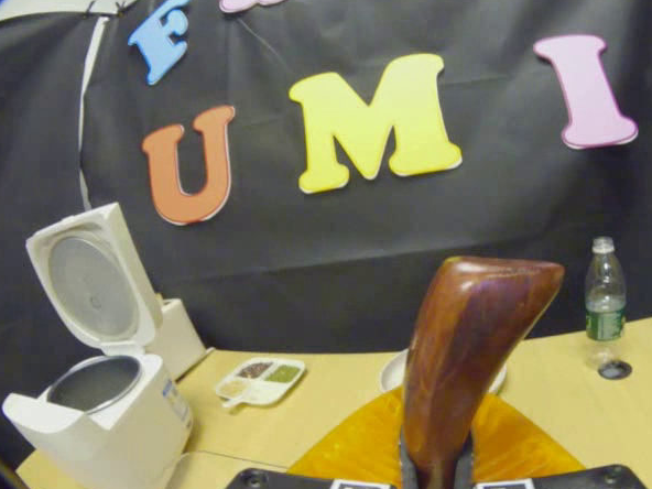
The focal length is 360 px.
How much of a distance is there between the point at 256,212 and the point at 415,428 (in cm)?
74.5

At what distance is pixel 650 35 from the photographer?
40.8 centimetres

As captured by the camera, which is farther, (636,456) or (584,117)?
(584,117)

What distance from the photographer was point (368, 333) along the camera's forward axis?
78.2 cm

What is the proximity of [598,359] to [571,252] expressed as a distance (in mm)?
282

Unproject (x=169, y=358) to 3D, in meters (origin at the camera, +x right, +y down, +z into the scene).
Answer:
(-0.368, 0.274, 0.701)

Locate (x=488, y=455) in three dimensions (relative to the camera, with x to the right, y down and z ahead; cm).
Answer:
(4.1, 6.9, 7.7)

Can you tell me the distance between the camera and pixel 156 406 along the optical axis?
0.40 m

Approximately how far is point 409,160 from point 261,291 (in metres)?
0.47

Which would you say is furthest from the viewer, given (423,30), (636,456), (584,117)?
(423,30)

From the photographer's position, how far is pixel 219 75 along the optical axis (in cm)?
78.5

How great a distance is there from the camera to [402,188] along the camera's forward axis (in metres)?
0.71

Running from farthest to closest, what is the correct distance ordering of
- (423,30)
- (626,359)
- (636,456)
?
1. (423,30)
2. (626,359)
3. (636,456)

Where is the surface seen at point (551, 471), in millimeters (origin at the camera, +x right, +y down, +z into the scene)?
(53, 71, 62)

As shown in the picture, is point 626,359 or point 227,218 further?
point 227,218

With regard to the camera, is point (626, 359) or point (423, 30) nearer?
point (626, 359)

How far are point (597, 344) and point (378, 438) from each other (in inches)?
19.41

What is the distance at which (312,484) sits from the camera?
2.69 inches

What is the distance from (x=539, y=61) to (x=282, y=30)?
0.60 metres

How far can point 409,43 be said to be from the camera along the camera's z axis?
664mm

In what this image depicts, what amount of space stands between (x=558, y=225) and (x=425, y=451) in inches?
26.80

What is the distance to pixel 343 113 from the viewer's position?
0.72 m

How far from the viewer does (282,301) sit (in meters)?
0.81
